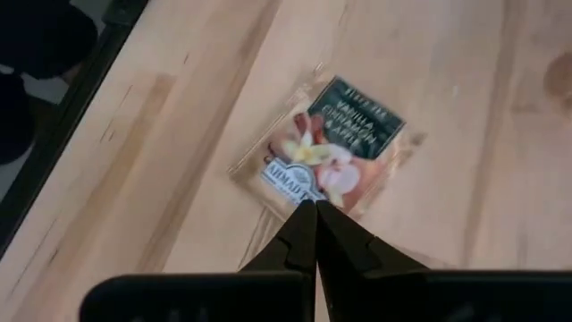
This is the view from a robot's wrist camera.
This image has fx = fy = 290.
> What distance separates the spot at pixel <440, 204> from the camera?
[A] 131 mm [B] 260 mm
[A] 131 mm
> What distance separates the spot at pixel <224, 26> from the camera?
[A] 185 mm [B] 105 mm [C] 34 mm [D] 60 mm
[A] 185 mm
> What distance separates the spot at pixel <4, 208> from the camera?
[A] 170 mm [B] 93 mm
[A] 170 mm
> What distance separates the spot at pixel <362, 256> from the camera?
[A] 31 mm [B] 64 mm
[B] 64 mm
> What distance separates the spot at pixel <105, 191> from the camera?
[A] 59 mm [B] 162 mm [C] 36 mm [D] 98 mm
[B] 162 mm
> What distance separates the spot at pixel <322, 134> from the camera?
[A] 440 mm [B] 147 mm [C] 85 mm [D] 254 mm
[B] 147 mm
